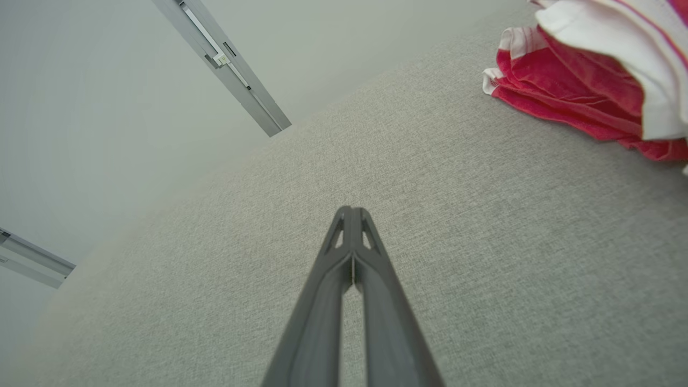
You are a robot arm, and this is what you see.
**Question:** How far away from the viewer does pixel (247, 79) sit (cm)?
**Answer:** 65.5

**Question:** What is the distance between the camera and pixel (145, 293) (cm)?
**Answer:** 28.9

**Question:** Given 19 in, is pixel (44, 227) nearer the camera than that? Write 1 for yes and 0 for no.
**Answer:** 0

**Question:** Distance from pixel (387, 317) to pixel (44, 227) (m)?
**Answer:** 1.273

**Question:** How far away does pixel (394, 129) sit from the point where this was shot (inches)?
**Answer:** 10.2

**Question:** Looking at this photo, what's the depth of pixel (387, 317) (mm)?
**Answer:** 62

